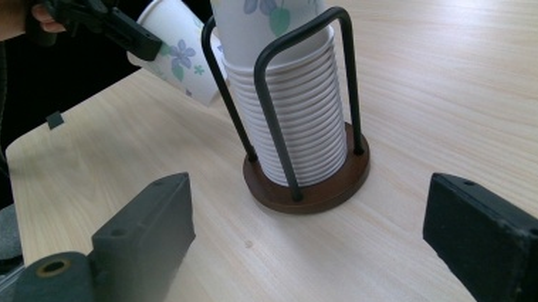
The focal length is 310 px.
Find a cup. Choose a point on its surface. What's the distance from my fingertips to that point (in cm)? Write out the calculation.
Where the fingertips would meet: pixel (304, 187), depth ≈ 11.2 cm
Cup: pixel (179, 65), depth ≈ 25.9 cm
Forward = object depth − fingertip depth = 25.9 − 11.2 = 14.7 cm
Right of the fingertips ≈ -9.4 cm
Down from the fingertips ≈ -9.4 cm
Distance = √(forward² + right² + down²) = √(14.7² + (-9.4)² + (-9.4)²) = 19.8 cm
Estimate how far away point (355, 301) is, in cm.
18.3
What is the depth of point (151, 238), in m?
0.069
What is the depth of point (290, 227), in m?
0.229
